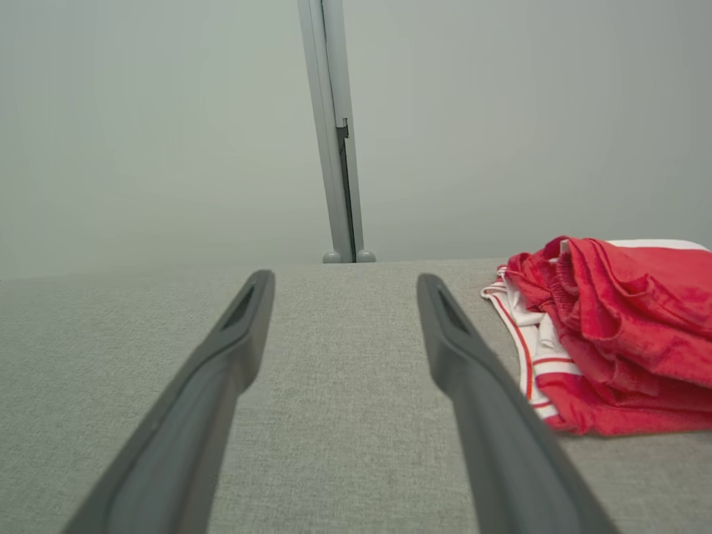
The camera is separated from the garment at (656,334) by 20.4 centimeters.
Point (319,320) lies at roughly 34.0 centimeters from the camera.
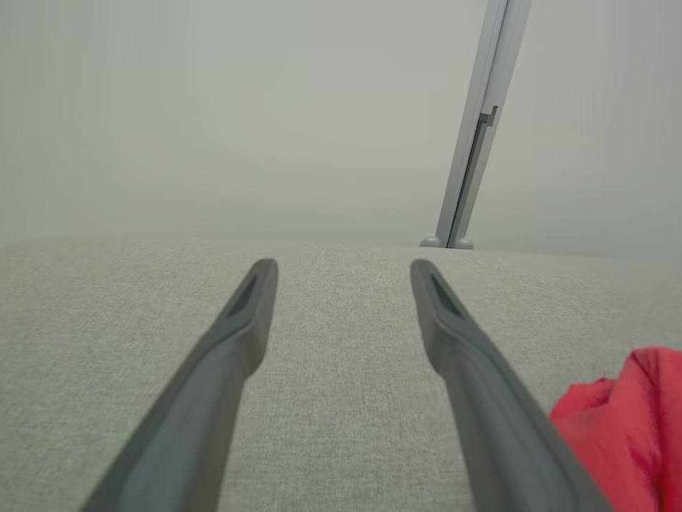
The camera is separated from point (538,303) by 32.3 centimeters.
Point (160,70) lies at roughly 57.9 centimeters from the camera.
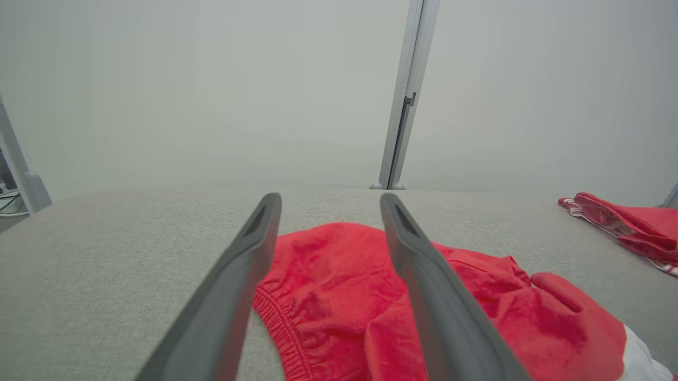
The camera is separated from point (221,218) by 35.2 centimeters.
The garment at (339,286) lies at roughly 20.6 centimeters from the camera.
